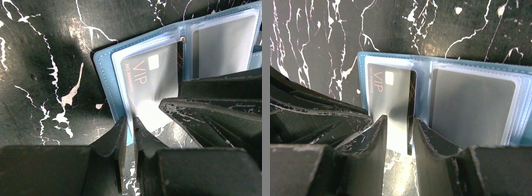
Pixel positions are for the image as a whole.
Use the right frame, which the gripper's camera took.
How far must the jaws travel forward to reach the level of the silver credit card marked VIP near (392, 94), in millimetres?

16 millimetres.

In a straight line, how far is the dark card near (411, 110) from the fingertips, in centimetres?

1.5 centimetres.

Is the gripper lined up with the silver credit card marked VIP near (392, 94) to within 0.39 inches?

No.

